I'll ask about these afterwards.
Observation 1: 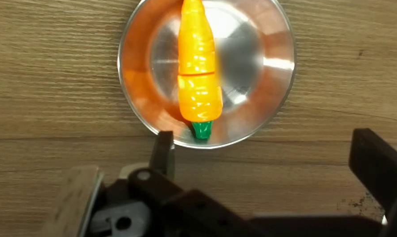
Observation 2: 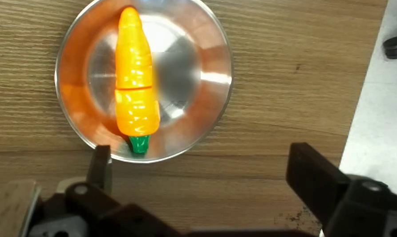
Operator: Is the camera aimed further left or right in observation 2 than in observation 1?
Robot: right
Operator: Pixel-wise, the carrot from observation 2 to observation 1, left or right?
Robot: right
